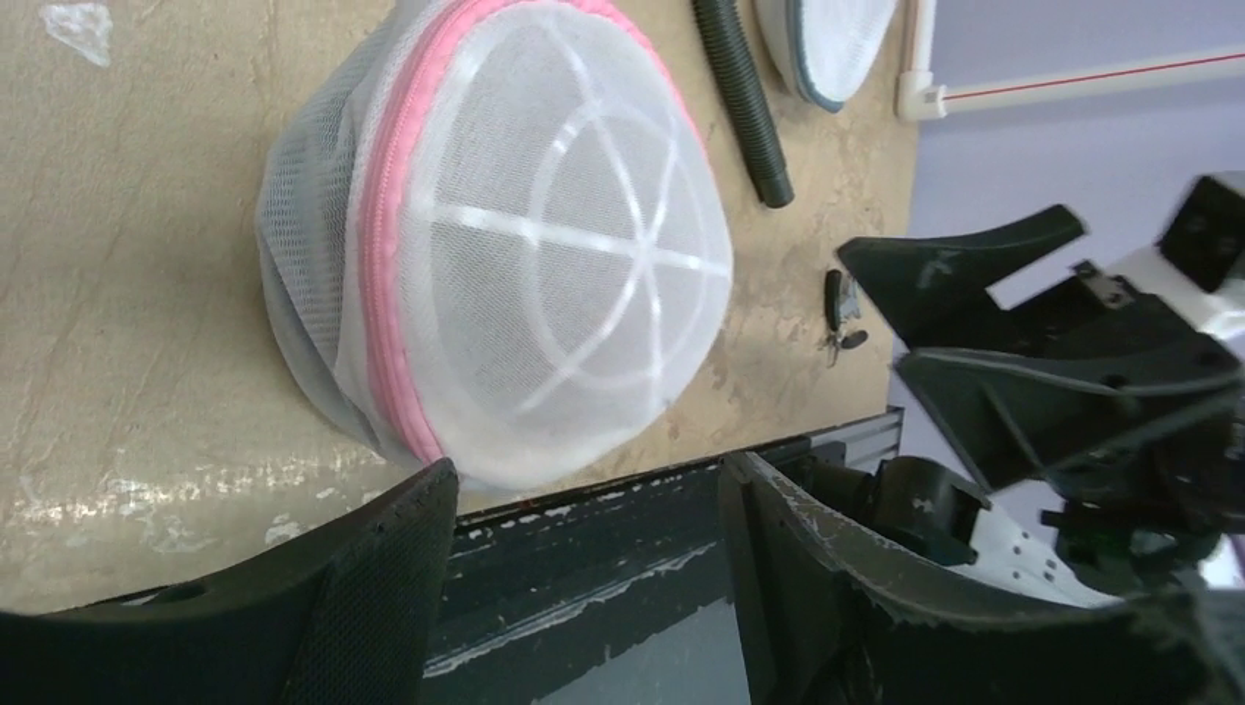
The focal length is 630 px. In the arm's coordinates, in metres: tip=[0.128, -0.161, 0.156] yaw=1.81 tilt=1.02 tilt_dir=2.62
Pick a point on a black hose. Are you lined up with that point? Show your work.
Black hose: at (758, 140)
Spot straight below the gripper: (482, 429)
Gap right in the picture ~ 0.303 m
Gap up in the picture ~ 0.128 m
Picture right, in the arm's axes = (cos(yaw), sin(yaw)) = (cos(1.81), sin(1.81)) = (-0.237, 0.972)
Picture up, in the arm's axes = (-sin(yaw), cos(yaw)) = (-0.972, -0.237)
Move = gap right * picture right + gap up * picture up = 0.303 * (-0.237, 0.972) + 0.128 * (-0.972, -0.237) = (-0.196, 0.264) m
Goal = tip + move = (0.128, -0.161) + (-0.196, 0.264) = (-0.068, 0.103) m
Distance to move = sqrt((-0.196)**2 + 0.264**2) = 0.329 m
Lined up (within 0.02 m)? 0.329 >= 0.02, so no
